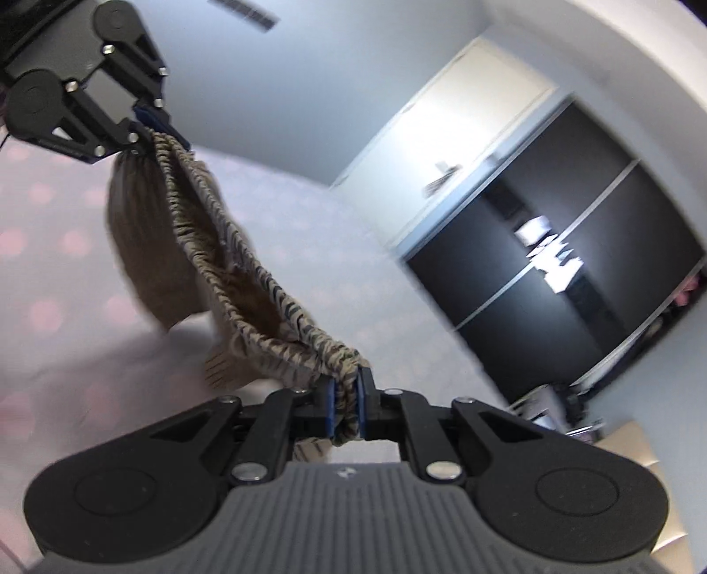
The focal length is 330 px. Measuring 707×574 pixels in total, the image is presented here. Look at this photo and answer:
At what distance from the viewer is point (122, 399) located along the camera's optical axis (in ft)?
1.33

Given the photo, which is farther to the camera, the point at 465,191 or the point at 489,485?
the point at 465,191

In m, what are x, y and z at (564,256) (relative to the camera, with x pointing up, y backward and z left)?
(0.282, -2.010, -1.565)

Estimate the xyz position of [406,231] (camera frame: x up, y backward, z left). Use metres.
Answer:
(0.528, -2.661, -0.487)

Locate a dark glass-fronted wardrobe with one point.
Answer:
(574, 273)

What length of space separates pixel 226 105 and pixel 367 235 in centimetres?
121.0

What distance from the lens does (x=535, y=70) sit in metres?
1.91

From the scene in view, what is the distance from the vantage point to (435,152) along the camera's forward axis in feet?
8.15

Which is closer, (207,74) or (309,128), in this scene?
(207,74)

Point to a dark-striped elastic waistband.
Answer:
(247,282)

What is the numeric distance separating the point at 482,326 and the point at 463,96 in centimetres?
191.8

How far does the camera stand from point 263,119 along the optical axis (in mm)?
1947

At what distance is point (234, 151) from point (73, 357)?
2024 mm

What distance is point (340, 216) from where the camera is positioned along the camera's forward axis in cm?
158.3

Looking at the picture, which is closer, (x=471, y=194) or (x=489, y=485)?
(x=489, y=485)

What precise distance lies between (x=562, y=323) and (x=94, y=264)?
8.365ft

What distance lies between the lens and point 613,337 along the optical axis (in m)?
1.79

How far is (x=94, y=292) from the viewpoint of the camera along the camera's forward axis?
18.63 inches

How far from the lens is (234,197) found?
1.03 meters
